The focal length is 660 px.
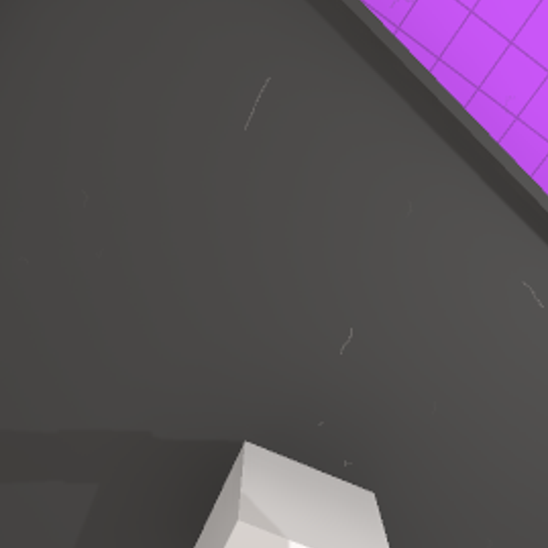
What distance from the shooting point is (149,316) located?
0.177 metres

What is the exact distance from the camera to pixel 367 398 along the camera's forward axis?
182 millimetres

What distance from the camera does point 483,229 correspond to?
0.173 metres

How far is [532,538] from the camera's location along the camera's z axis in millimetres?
191
